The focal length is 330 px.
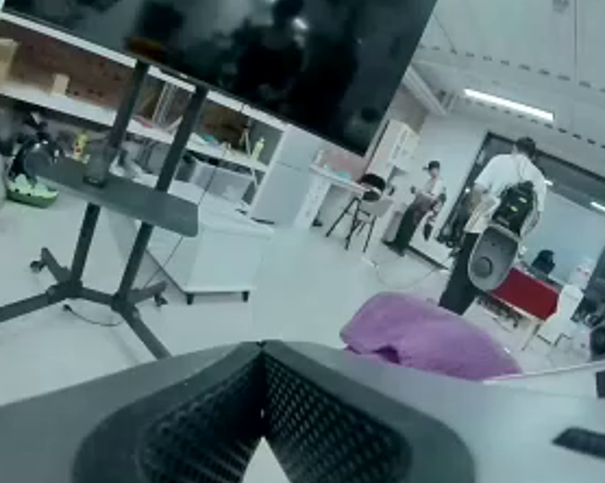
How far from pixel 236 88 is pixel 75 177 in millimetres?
542

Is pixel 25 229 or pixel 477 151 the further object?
pixel 477 151

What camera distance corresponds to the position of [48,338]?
974mm

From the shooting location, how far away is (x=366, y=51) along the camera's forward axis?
88.9 cm

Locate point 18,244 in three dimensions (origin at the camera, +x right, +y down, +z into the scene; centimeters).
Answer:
(-134.1, 6.5, 123.6)

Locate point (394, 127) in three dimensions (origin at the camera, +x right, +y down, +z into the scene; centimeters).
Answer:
(152.3, -179.5, 504.8)

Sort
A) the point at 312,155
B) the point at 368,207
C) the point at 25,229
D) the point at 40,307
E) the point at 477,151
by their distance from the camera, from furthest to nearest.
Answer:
the point at 477,151 > the point at 368,207 > the point at 312,155 > the point at 25,229 > the point at 40,307

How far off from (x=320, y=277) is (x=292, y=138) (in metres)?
1.342

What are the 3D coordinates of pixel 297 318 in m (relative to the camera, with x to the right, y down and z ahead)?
(-0.028, 0.477, 2.040)

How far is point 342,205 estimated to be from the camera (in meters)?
4.450

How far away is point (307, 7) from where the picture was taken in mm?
793

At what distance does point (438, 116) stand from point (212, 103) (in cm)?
457.2

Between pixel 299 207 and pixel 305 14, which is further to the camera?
pixel 299 207

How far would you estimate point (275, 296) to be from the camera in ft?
7.044

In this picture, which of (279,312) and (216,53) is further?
(279,312)

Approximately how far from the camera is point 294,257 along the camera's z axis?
2.994m

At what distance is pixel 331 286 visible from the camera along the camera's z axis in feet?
9.163

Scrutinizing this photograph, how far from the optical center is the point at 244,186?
115.55 inches

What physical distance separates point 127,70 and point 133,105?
1.876 meters

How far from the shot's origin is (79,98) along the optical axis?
6.854 ft

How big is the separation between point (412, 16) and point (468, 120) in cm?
550.1

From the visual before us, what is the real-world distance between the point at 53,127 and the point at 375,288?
3.236 m

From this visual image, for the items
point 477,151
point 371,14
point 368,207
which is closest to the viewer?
point 371,14
